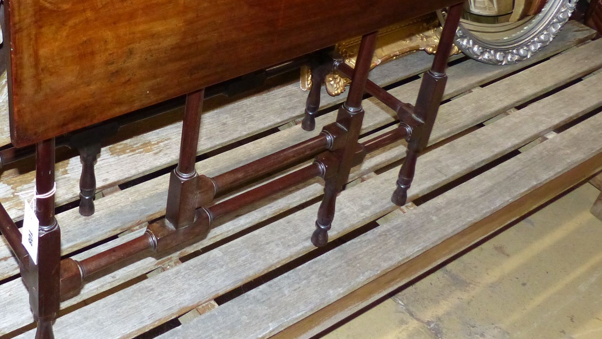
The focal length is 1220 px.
Input: please estimate depth for the auction lot tag located at (30, 229)
[feet]
Output: 4.7 feet
Input: Let me check the distance from the wooden slat located at (151, 195) to the auction lot tag located at (30, 229). [feet]
Output: 1.2 feet
Input: I need to know which is nearer the camera, the surface at (584, 64) or the surface at (195, 306).
Output: The surface at (195, 306)
